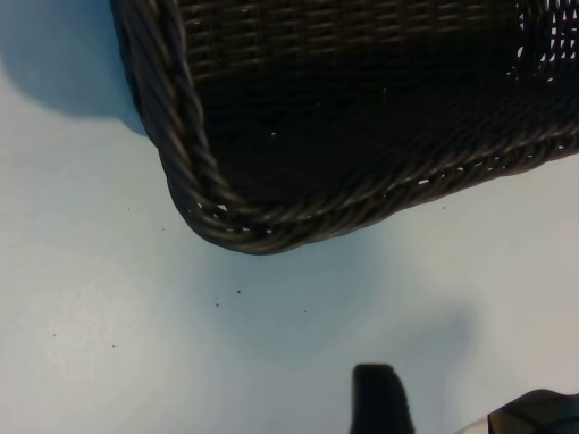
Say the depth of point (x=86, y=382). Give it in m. It's roughly 0.224 meters from the lens.
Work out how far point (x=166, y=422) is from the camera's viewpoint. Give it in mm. 247 millimeters.
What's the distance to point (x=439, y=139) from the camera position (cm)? It's roughly 21.3 centimeters from the lens.
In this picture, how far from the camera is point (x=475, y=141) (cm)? Depth: 20.8 centimeters.
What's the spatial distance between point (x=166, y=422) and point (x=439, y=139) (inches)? Around 6.2 inches, point to point.
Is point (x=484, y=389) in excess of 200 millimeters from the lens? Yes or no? yes
